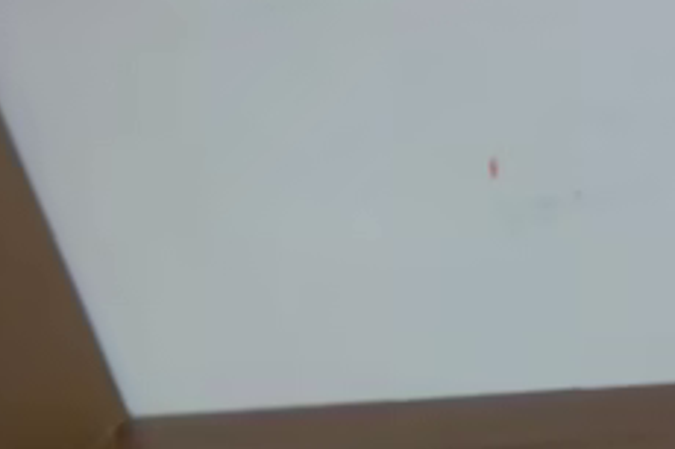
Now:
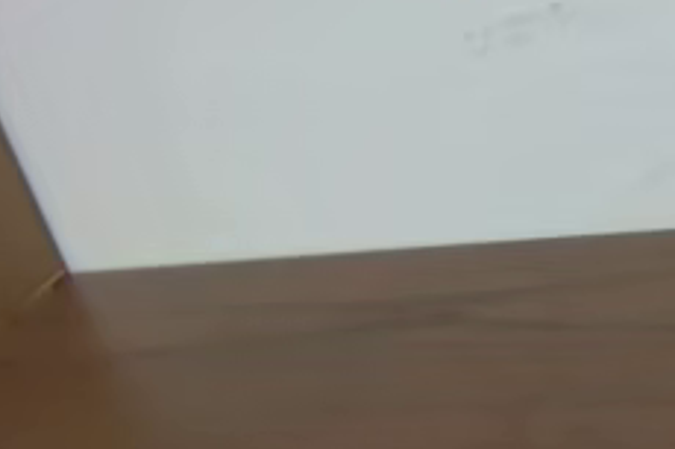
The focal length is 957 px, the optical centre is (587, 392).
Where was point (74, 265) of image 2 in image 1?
[135, 410]
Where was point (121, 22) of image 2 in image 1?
[188, 201]
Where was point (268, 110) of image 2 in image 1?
[318, 276]
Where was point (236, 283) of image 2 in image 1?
[285, 431]
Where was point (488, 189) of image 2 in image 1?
[517, 345]
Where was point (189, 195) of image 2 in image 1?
[243, 349]
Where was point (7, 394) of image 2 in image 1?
out of view
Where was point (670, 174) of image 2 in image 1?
out of view
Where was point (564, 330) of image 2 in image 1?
out of view
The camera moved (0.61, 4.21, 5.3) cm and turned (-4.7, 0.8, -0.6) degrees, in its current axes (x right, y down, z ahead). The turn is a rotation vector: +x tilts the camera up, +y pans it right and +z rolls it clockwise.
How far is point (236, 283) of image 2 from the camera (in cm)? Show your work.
In image 1: (285, 431)
Lens distortion: small
With the camera's turn undone = (285, 431) rotated by (4.7, -0.8, 0.6) degrees = (270, 349)
Disparity in y = 349 - 283 = 66 px
Pixels from centre = 349 - 392 = -43 px
Depth = (focal length * move down - pixels from centre * move ahead) / disparity = (957 * 4.21 - (-43) * 5.3) / 66 = (4028.97 - (-227.9)) / 66 = 4256.87 / 66 = 64.5 cm
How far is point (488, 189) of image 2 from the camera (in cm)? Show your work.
In image 1: (517, 345)
Lens distortion: small
With the camera's turn undone = (517, 345) rotated by (4.7, -0.8, 0.6) degrees = (504, 265)
Disparity in y = 265 - 189 = 76 px
Pixels from centre = 265 - 392 = -127 px
Depth = (focal length * move down - pixels from centre * move ahead) / disparity = (957 * 4.21 - (-127) * 5.3) / 76 = (4028.97 - (-673.1)) / 76 = 4702.07 / 76 = 61.9 cm
